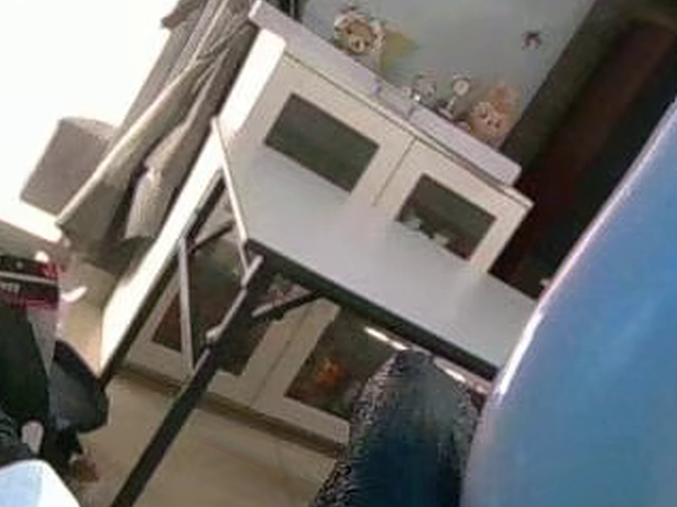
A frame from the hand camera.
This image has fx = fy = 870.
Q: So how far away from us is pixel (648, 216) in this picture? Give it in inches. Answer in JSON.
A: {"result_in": 2.4}
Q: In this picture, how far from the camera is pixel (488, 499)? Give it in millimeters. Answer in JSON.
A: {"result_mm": 58}
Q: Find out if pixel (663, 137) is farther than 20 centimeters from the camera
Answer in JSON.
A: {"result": false}
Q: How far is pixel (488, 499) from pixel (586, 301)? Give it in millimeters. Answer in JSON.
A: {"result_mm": 15}
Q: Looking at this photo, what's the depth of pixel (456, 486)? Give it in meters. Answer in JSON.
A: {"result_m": 0.068}
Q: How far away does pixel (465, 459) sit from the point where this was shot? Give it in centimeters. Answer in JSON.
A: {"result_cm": 7.1}
